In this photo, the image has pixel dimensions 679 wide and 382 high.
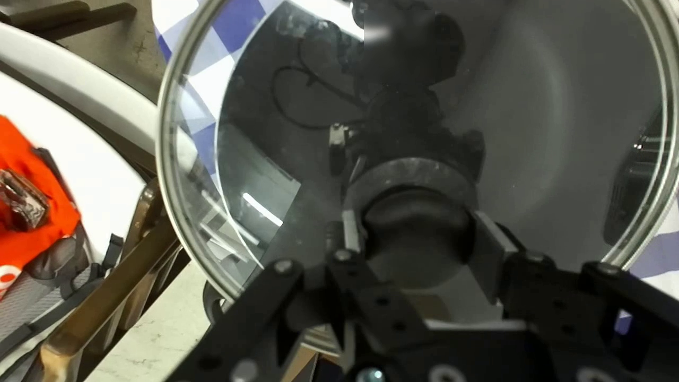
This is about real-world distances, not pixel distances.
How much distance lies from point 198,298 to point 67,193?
94.4cm

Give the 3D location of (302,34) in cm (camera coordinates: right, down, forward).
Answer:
(-1.7, -6.9, 17.2)

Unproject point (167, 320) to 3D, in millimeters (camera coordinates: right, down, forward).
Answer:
(-687, 513, 1555)

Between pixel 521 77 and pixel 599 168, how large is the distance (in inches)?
2.38

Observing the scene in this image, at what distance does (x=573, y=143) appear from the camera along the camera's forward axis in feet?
0.61

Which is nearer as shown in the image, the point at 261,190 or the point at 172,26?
the point at 261,190

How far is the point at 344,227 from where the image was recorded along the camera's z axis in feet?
0.50

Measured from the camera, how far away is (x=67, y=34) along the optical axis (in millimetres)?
843

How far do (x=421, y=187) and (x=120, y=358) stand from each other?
1942mm

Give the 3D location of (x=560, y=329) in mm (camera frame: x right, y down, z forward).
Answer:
(50, 31, 88)

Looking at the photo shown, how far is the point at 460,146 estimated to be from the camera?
18.6cm

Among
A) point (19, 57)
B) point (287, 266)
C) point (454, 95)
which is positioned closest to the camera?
point (287, 266)

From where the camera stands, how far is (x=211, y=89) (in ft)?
0.60

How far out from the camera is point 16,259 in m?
0.62

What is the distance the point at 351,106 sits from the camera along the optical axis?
18.3 centimetres

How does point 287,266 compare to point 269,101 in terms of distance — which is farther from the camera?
point 269,101

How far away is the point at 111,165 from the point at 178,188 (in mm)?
493

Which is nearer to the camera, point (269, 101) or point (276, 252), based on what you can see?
point (269, 101)

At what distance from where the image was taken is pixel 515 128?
0.19m

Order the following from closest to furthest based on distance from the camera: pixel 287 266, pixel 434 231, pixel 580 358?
pixel 580 358 < pixel 287 266 < pixel 434 231

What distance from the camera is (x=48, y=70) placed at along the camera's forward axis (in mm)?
737

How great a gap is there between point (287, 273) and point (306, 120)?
93 mm

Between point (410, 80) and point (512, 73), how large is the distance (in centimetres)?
4.6
